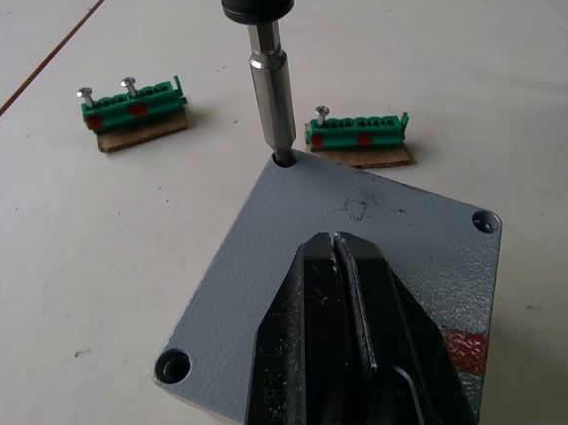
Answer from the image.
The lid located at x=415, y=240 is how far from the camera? 0.110 metres
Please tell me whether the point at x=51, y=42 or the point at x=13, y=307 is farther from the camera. The point at x=51, y=42
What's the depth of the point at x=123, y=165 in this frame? 0.192 metres
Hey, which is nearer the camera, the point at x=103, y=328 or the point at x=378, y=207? The point at x=378, y=207
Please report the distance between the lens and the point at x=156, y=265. 0.164 metres
